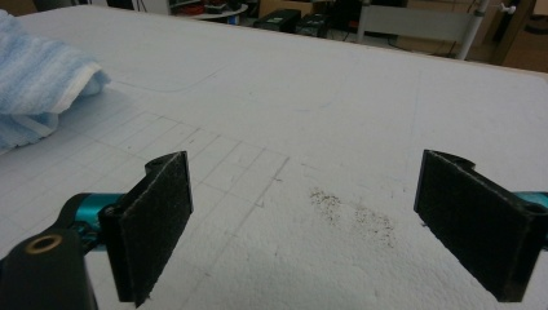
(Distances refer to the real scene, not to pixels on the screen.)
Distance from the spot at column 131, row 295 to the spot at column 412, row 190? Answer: 16.1cm
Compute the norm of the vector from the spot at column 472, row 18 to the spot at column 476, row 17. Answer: 2.0cm
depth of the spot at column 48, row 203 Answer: 16.2cm
